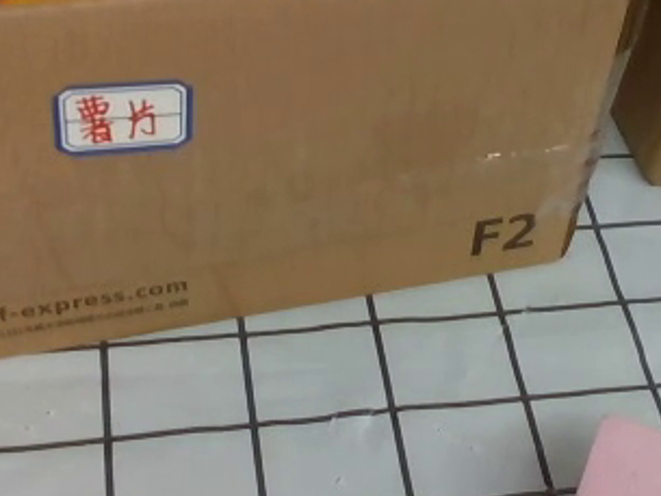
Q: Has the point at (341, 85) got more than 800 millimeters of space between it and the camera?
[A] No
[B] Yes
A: A
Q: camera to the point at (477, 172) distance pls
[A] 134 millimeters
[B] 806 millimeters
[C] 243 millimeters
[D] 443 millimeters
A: D
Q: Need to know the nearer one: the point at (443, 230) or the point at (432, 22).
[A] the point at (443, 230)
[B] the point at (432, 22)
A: B
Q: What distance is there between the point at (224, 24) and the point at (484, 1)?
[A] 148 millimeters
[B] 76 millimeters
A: B
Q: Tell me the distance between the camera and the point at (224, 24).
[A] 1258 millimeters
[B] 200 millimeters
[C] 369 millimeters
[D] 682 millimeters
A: C
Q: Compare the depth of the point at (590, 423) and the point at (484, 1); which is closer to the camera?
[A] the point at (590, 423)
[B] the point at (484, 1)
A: B
